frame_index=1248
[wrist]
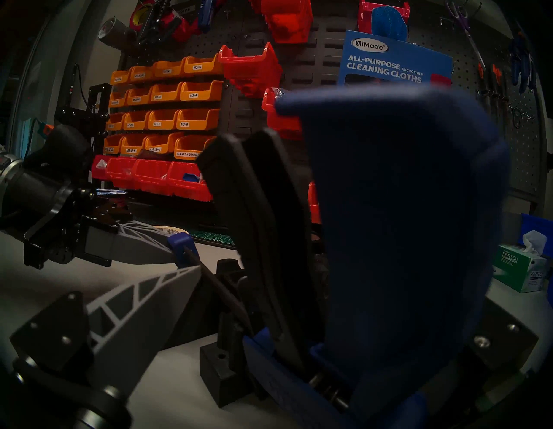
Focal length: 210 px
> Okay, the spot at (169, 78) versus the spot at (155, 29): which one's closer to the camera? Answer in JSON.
{"estimate": "spot at (155, 29)"}
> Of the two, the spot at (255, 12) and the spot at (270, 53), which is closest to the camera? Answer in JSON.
{"estimate": "spot at (270, 53)"}
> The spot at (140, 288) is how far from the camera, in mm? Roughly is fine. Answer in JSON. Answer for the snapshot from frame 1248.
{"estimate_mm": 73}
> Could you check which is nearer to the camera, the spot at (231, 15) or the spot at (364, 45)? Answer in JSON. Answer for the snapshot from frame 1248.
{"estimate": "spot at (364, 45)"}
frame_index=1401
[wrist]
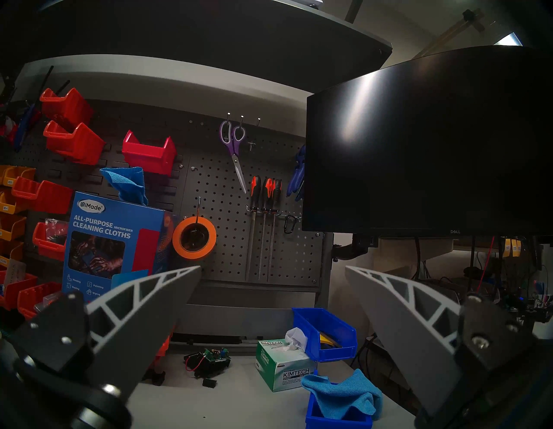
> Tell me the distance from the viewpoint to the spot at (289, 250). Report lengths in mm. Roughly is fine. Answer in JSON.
{"estimate_mm": 666}
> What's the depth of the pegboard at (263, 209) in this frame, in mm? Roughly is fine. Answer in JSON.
{"estimate_mm": 634}
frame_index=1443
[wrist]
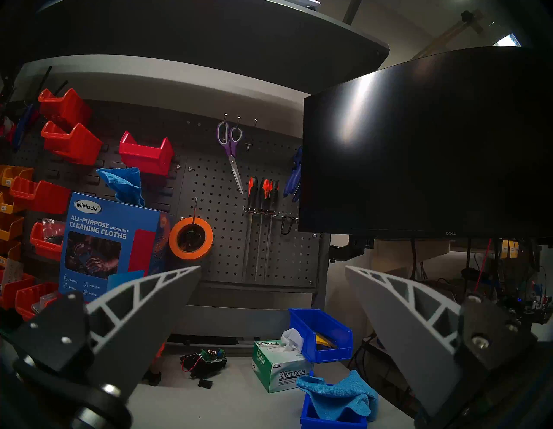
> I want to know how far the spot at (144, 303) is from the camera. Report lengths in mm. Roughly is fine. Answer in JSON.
{"estimate_mm": 66}
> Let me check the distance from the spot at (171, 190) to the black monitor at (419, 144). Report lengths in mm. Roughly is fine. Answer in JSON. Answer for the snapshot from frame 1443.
{"estimate_mm": 617}
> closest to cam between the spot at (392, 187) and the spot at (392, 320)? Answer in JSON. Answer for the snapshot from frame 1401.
{"estimate": "spot at (392, 320)"}
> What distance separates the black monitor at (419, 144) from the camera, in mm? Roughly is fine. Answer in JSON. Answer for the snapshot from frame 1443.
{"estimate_mm": 344}
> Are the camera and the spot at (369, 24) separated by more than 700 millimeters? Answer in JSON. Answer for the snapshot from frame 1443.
{"estimate": true}
